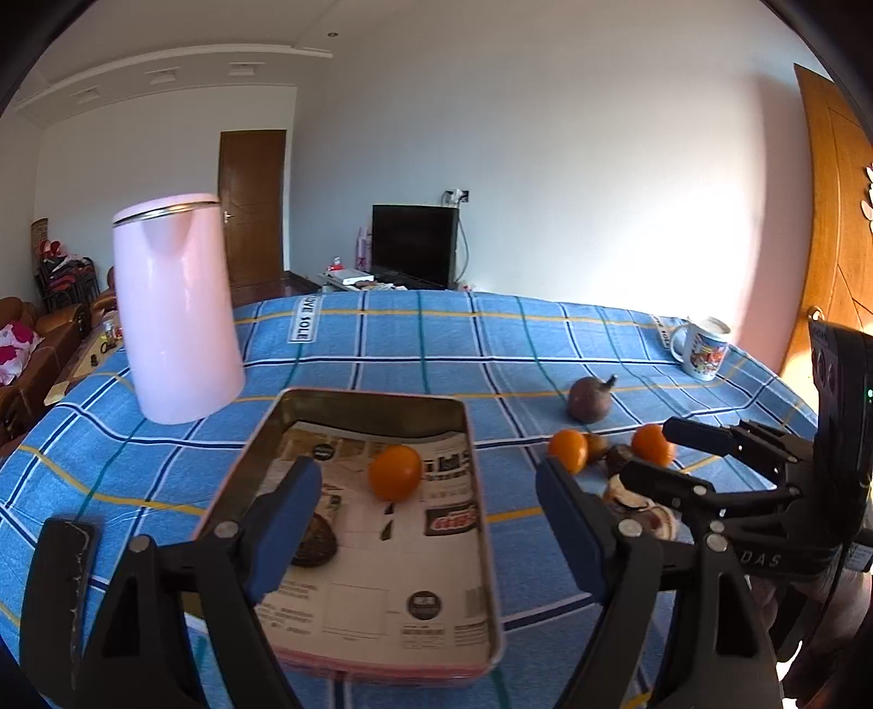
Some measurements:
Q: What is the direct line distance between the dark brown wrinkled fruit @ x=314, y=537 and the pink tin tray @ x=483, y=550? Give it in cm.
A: My estimate is 9.4 cm.
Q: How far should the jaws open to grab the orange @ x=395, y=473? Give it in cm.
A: About 3.8 cm, judging by the image.
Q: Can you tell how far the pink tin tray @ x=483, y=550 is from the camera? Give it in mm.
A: Maybe 155 mm.
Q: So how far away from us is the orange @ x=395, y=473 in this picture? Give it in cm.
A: I'd say 21.1 cm.
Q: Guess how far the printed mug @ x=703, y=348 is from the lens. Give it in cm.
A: The camera is 42.0 cm from the printed mug @ x=703, y=348.
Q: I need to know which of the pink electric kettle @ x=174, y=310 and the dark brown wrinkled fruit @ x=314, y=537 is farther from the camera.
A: The pink electric kettle.
